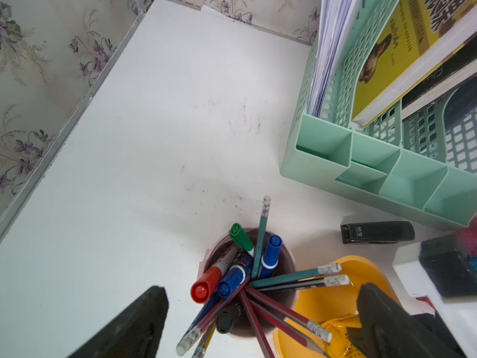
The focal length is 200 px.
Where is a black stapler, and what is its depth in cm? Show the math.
Position in the image: (378, 231)
Edge pixels: (377, 222), (378, 243)
Span in the image = sqrt((378 - 377)**2 + (243 - 222)**2) = 21 px
Actual span ~ 3.1 cm
Depth = focal length * actual span / span in the image = 200 * 3.1 / 21 = 29.5 cm
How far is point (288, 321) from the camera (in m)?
0.212
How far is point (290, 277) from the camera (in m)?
0.200
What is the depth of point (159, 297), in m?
0.088
